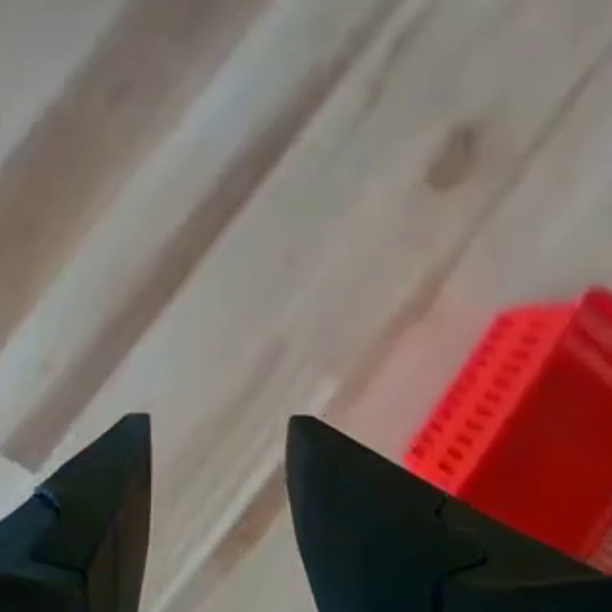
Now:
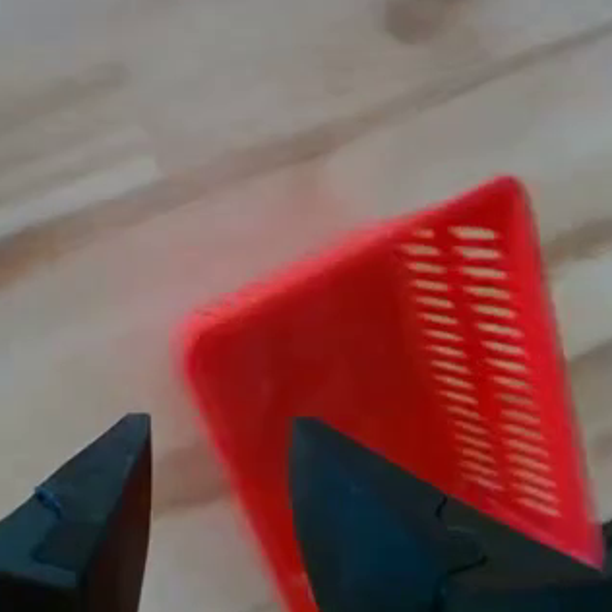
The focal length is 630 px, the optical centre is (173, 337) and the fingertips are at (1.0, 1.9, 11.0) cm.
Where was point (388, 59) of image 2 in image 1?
[442, 207]
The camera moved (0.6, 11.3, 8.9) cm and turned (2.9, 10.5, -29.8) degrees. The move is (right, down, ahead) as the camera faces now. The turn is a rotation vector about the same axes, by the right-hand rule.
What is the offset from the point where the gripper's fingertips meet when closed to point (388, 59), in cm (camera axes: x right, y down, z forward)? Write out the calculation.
In image 1: (442, 207)
Lens distortion: small
Without the rotation = (442, 207) rotated by (-2.9, -10.5, 29.8) degrees = (336, 358)
Shift in y = 358 - 59 = 299 px
Pixels from centre = 358 - 337 = 21 px
Depth = (focal length * move down - pixels from centre * move ahead) / shift = (630 * 11.3 - 21 * 8.9) / 299 = (7119 - 186.9) / 299 = 6932.1 / 299 = 23.2 cm
Right of the camera = (x - centre x) * depth / focal length = (388 - 173) * 23.2 / 630 = 7.9 cm
Down from the camera = (y - centre y) * depth / focal length = (59 - 337) * 23.2 / 630 = -10.2 cm
Offset = (right, down, depth) - fingertips = (7.9, -10.2, 23.2) - (1.0, 1.9, 11.0) = (6.9, -12.1, 12.2) cm
If I closed now, would that point be between the fingertips? no
